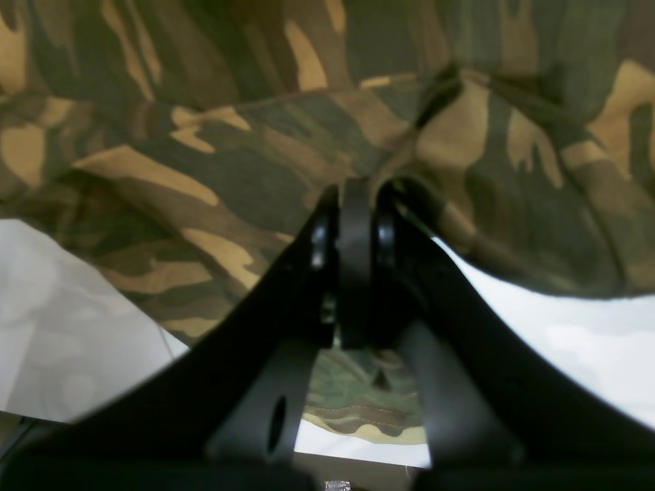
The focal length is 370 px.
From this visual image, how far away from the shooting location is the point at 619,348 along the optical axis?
14.1 centimetres

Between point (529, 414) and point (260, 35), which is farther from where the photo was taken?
point (260, 35)

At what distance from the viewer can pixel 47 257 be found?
18.9 centimetres

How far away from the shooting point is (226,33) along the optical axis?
115mm

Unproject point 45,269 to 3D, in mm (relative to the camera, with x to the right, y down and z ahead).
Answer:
(-138, 12, 197)

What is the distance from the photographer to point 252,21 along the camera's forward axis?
0.11 meters

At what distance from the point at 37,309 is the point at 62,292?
0.091 feet

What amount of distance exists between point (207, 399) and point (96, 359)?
0.21 meters

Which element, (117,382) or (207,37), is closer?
(207,37)

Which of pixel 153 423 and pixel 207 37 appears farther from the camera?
pixel 207 37

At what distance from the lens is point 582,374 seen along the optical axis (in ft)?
0.50

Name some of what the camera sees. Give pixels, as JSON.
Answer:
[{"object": "t-shirt", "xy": [253, 156]}]

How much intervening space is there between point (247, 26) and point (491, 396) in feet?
0.39

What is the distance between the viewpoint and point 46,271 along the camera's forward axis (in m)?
0.20

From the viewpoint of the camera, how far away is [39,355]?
24.2 centimetres

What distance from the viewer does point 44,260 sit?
0.633ft

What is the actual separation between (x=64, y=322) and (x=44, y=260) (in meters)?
0.04

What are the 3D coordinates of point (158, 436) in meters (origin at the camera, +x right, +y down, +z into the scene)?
(-0.021, 0.024, 0.049)
